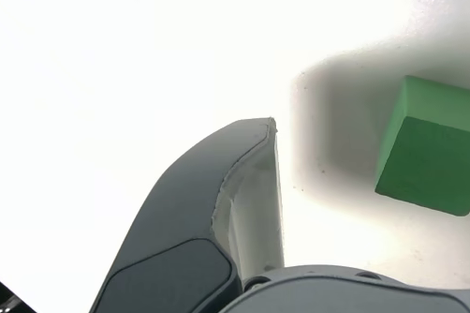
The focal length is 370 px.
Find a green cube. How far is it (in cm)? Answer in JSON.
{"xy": [443, 156], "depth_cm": 13.7}
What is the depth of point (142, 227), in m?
0.080
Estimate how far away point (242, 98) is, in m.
0.197
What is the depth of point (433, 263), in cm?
22.6
